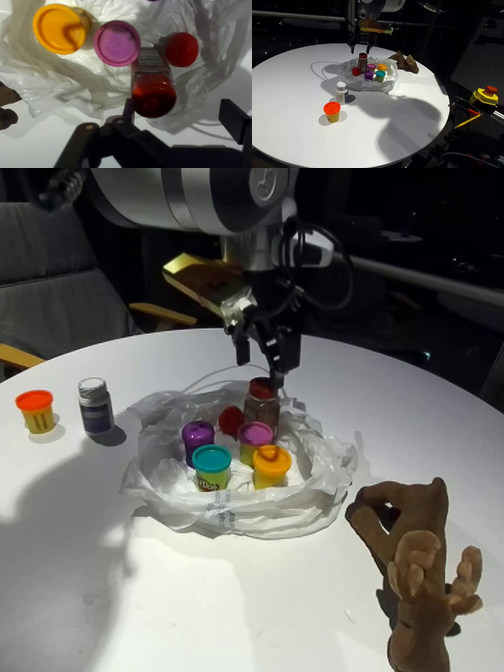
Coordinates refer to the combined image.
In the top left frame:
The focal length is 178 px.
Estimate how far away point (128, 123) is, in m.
0.12
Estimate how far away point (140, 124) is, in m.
0.31
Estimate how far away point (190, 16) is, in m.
0.23
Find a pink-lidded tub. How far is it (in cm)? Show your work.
Pixel: (117, 42)
Endpoints: (93, 43), (140, 43)
Apparent size = 140 - 93 = 47 px
Real size ≈ 5.0 cm
Depth = focal length × real size / apparent size = 178 × 5.0 / 47 = 18.9 cm
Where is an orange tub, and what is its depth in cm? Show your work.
Pixel: (60, 27)
Endpoints: (50, 51), (67, 6)
Apparent size = √((67 - 50)² + (51 - 6)²) = 48 px
Real size ≈ 5.1 cm
Depth = focal length × real size / apparent size = 178 × 5.1 / 48 = 18.9 cm
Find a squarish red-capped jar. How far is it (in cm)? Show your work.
Pixel: (153, 88)
Endpoints: (131, 86), (172, 77)
Apparent size = √((172 - 131)² + (86 - 77)²) = 42 px
Real size ≈ 4.1 cm
Depth = focal length × real size / apparent size = 178 × 4.1 / 42 = 17.4 cm
